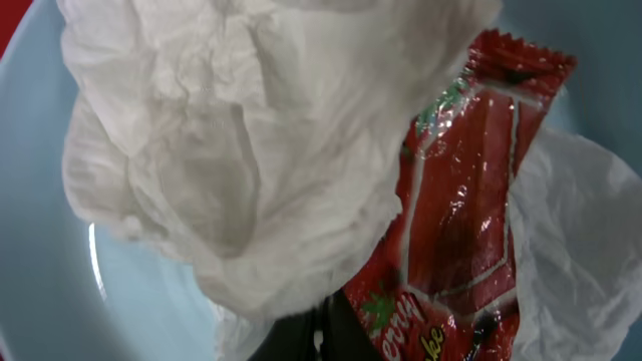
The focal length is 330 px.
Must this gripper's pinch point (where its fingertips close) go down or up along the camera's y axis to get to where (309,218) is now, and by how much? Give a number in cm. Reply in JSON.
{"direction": "up", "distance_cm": 2.4}

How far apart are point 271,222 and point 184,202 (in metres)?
0.026

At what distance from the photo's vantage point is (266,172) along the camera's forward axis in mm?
92

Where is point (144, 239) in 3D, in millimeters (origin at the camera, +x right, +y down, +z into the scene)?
(-53, 17, 96)

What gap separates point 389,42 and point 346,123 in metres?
0.025

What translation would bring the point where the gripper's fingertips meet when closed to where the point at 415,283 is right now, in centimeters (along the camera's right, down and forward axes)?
(2.9, -0.4, 0.1)

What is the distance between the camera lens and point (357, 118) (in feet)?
0.299

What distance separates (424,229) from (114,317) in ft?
0.333

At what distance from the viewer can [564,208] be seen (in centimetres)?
9.6

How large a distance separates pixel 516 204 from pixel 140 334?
0.125 meters

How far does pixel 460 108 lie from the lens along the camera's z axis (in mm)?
90

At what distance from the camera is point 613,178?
9.1cm

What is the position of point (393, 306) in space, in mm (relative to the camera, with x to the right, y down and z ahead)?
(22, 37, 97)

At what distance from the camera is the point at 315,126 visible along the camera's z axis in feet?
0.300

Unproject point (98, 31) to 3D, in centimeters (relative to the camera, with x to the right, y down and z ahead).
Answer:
(-6.0, -4.0, 8.6)

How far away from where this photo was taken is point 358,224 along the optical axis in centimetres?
9.0

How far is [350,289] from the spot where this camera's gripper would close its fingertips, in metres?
0.010

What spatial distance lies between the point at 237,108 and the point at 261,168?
0.019 meters

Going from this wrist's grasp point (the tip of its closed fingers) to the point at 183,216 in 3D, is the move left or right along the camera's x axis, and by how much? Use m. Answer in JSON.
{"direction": "left", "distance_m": 0.038}

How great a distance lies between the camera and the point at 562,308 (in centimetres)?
9.8

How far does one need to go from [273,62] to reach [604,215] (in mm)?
104

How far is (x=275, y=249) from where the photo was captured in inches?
3.50
